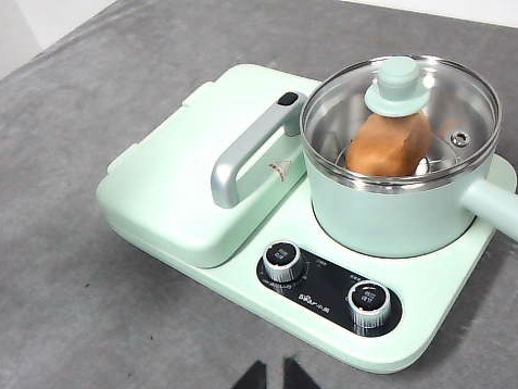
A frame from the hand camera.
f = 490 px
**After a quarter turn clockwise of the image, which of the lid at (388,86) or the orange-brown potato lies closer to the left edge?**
The orange-brown potato

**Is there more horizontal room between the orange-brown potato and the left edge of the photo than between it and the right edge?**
Yes

